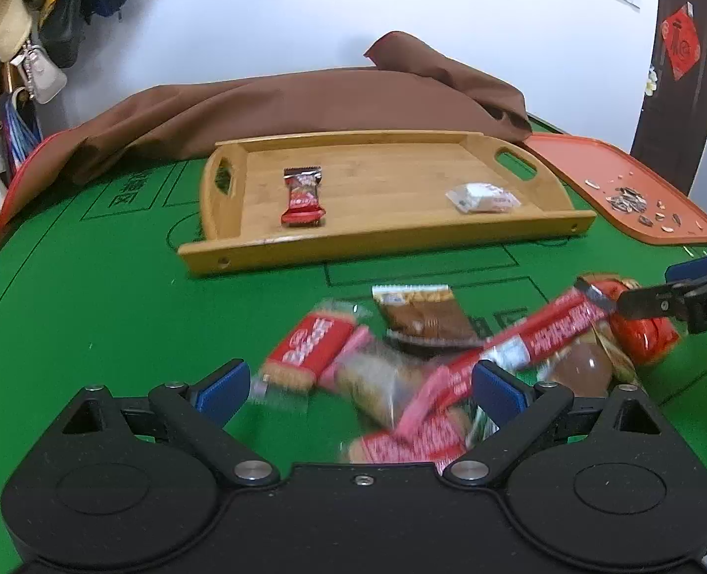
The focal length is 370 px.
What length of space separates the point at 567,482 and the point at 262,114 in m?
0.51

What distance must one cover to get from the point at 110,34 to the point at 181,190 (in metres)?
0.80

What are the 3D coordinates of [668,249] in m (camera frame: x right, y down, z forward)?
(0.378, -0.041, 0.322)

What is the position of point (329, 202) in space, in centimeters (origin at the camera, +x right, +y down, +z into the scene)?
(-2.3, -7.8, 33.5)

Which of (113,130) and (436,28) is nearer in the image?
(113,130)

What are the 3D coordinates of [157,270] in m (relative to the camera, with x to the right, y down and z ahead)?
(-0.159, -0.012, 0.270)

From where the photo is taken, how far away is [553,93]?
39.12 inches

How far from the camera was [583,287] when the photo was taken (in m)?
0.22

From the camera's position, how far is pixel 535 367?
7.71 inches

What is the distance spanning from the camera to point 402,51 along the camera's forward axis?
64.8 cm

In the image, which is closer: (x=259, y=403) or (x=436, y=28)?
(x=259, y=403)

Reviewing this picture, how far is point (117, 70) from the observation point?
741 millimetres

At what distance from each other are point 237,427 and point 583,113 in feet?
4.72

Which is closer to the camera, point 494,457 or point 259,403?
point 494,457

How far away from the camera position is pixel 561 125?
1.07 m

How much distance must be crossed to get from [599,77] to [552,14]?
1.050 ft

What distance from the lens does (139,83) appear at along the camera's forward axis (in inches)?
30.92

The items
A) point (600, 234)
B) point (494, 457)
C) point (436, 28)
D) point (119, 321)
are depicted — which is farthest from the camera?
point (436, 28)

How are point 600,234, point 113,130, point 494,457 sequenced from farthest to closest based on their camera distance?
point 113,130
point 600,234
point 494,457

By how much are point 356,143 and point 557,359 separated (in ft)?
1.25

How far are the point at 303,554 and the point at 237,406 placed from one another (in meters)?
0.10

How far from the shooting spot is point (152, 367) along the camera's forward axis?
0.20 metres

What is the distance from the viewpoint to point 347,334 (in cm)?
20.8
